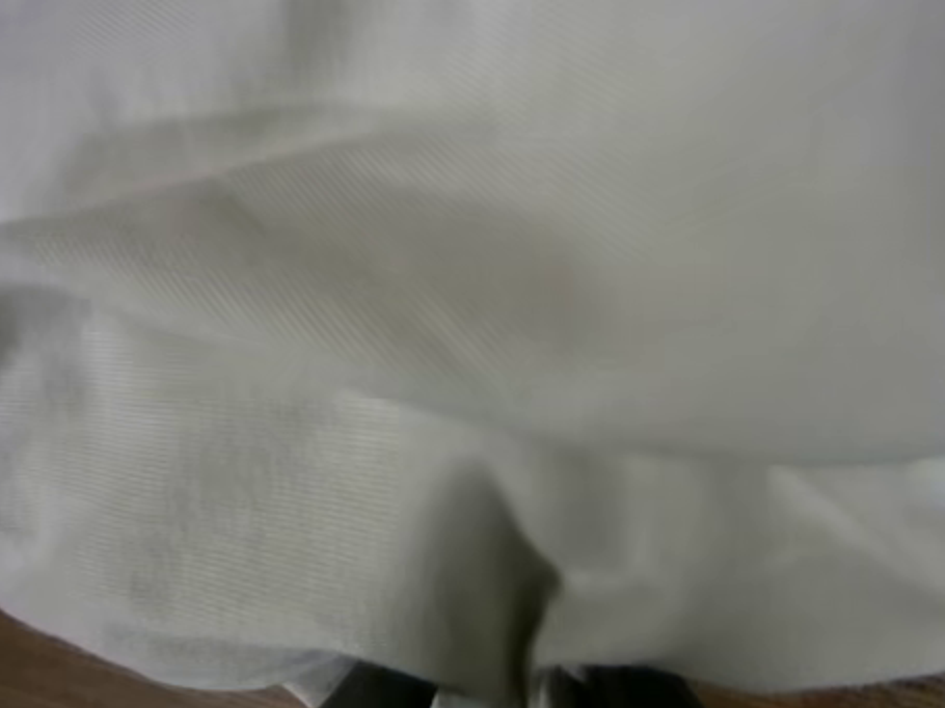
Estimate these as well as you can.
1. up/down in my cam frame to face the white fabric at column 478, row 341
up
